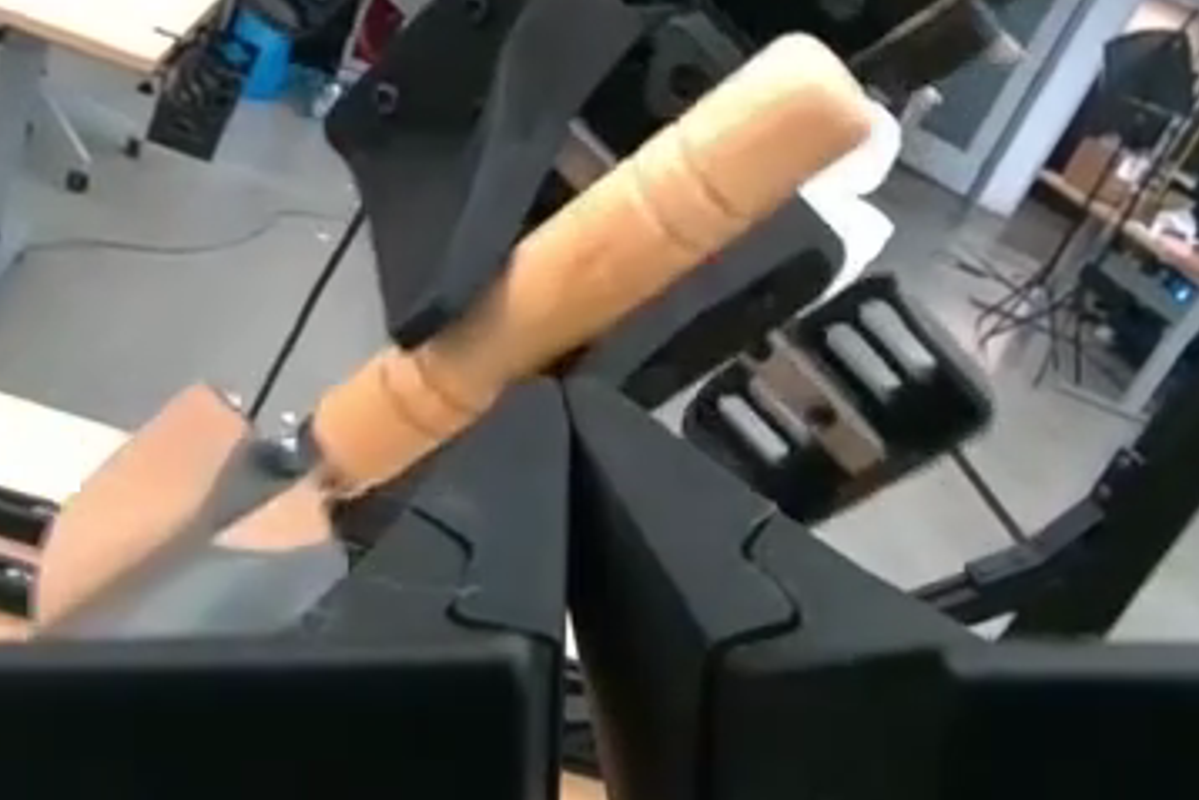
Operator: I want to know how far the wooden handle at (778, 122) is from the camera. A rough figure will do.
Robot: I'd estimate 0.13 meters.
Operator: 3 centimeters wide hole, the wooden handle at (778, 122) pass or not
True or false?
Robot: true
